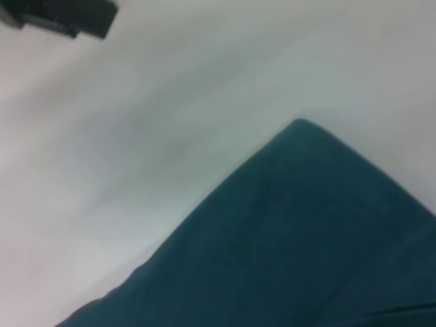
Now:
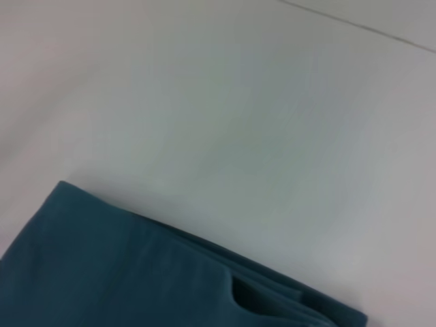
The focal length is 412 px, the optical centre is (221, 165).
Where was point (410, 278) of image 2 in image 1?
out of view
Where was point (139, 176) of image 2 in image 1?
[390, 137]
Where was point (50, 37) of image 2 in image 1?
out of view
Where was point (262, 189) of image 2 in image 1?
out of view
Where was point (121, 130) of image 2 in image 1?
[373, 75]
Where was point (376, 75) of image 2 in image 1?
out of view
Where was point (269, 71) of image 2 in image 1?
out of view
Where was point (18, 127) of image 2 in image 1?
[246, 43]
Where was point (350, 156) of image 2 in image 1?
out of view
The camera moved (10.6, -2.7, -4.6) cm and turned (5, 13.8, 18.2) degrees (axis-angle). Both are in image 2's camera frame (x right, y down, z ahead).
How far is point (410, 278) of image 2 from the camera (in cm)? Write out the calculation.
In image 1: out of view, so can't triangulate
Estimated depth: about 26.7 cm
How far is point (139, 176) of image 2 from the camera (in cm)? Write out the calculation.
In image 1: (390, 137)
Lens distortion: small
With the camera's turn undone = (390, 137) rotated by (-5, -13.8, -18.2) degrees = (273, 140)
Parallax in x = 273 - 139 = 134 px
Pixels from centre = 273 - 221 = 52 px
Depth = (focal length * move right - pixels from centre * move ahead) / parallax = (412 * 10.6 - 52 * (-4.6)) / 134 = (4367.2 - (-239.2)) / 134 = 4606.4 / 134 = 34.4 cm
